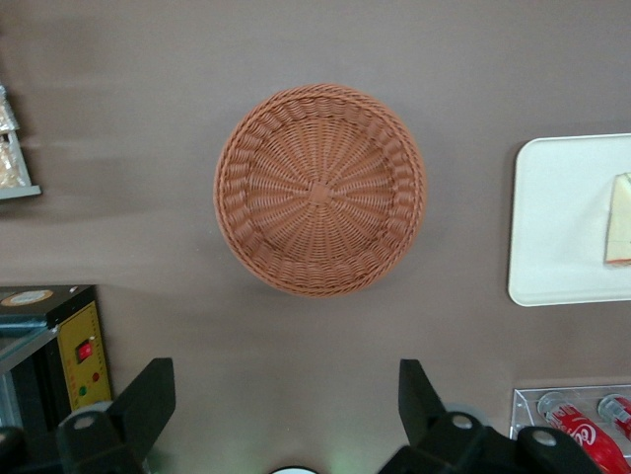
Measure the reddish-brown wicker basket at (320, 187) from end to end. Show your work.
Actual size ≈ 29.2 cm
Edge pixels: (245, 265), (395, 115)
Size in the image = √((395 - 245)² + (265 - 115)²) = 212 px
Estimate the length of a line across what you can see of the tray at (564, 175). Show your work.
Actual size ≈ 26.4 cm
Edge pixels: (569, 137), (569, 302)
Size in the image = 302 - 137 = 165 px
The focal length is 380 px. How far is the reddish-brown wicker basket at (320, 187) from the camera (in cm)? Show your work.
Depth = focal length · actual size / size in the image = 380 · 29.2 / 212 = 52.3 cm
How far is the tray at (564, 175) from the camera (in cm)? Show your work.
Depth = focal length · actual size / size in the image = 380 · 26.4 / 165 = 60.8 cm
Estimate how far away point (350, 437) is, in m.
0.683
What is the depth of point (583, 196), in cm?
58.7
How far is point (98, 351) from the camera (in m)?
0.605
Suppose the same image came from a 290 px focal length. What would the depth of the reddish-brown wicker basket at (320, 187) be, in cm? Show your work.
Depth = focal length · actual size / size in the image = 290 · 29.2 / 212 = 39.9 cm
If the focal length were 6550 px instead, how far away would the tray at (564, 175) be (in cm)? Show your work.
Depth = focal length · actual size / size in the image = 6550 · 26.4 / 165 = 1048.0 cm
